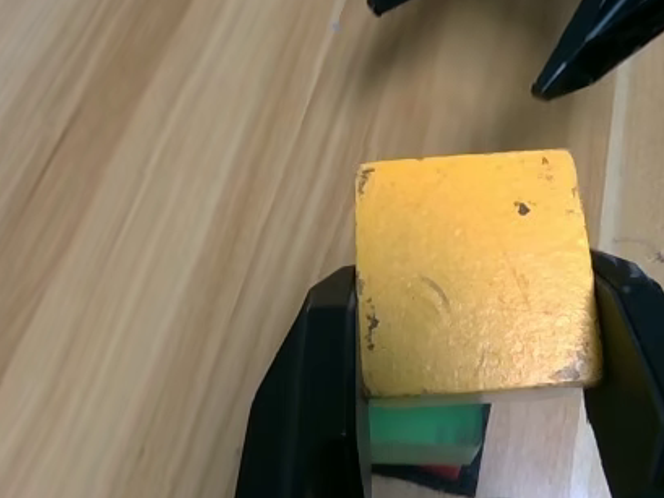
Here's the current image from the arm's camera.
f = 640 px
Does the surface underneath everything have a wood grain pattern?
Yes, it does.

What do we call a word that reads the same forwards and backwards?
A word that reads the same in both directions is called a palindrome.

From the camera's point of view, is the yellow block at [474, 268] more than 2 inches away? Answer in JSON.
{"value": true}

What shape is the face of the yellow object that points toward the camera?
Roughly square.

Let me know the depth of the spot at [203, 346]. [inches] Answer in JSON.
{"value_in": 10.1}

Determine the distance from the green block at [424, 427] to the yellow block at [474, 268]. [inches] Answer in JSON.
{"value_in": 2.3}

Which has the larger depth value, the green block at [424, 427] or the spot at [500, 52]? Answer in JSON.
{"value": "spot at [500, 52]"}

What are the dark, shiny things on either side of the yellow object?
They look like the black fingers of the gripper.

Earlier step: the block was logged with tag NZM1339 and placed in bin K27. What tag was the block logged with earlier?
NZM1339

